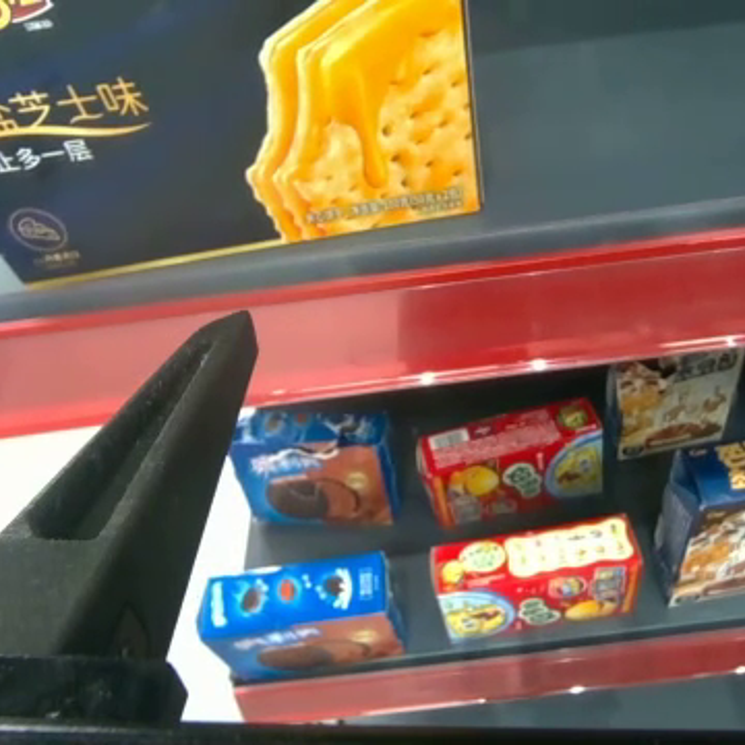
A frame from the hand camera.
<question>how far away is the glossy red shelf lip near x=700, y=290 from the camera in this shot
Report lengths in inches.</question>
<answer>Approximately 8.9 in.</answer>
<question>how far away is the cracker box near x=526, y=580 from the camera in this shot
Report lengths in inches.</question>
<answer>Approximately 18.0 in.</answer>
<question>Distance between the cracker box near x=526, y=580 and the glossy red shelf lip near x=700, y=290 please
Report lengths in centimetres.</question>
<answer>It comes to 28.7 cm.</answer>
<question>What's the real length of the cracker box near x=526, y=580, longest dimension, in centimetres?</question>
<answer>My estimate is 14.0 cm.</answer>
